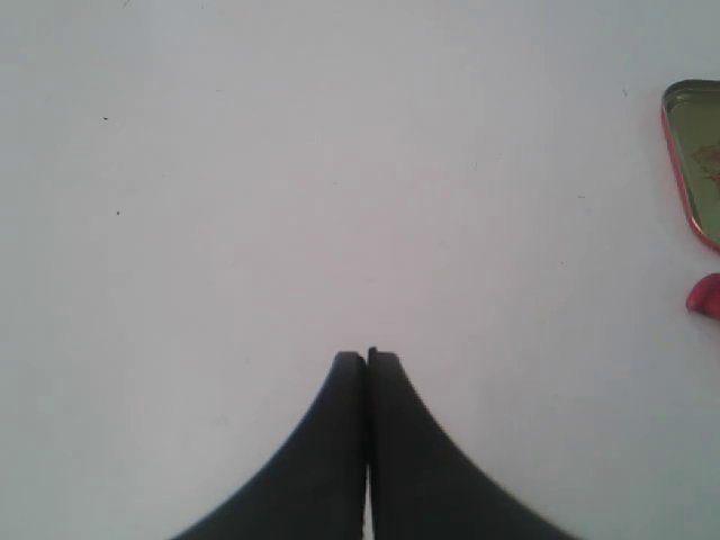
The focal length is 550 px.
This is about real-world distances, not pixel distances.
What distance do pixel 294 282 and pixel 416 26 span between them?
23.1cm

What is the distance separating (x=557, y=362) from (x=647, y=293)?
0.07m

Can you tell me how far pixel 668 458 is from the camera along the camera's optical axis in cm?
24.9

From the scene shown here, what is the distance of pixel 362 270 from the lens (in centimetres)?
30.0

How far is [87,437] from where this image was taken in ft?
0.83

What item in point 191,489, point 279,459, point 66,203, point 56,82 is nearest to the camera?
point 279,459

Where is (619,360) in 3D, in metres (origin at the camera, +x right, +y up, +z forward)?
(0.128, -0.057, 0.274)

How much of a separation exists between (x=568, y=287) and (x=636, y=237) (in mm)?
54

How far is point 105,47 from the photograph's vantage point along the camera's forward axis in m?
0.40

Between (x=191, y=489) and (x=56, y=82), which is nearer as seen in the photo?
(x=191, y=489)

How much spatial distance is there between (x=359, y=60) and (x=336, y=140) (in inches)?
3.05

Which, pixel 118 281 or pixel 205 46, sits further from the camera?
pixel 205 46

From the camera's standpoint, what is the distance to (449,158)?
0.34m

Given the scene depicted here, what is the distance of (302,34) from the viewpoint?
0.41m

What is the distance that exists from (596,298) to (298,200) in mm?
172

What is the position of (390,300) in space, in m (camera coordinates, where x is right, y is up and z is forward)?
(0.017, -0.030, 0.290)

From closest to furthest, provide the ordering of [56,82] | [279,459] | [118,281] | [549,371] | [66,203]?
1. [279,459]
2. [549,371]
3. [118,281]
4. [66,203]
5. [56,82]

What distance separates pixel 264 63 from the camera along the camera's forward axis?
0.39m

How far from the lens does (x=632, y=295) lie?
0.962 feet

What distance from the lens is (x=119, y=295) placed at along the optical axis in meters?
0.29

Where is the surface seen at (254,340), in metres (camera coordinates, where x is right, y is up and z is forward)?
(-0.052, -0.048, 0.278)

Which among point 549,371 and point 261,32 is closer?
point 549,371

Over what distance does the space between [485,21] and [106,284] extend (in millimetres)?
319
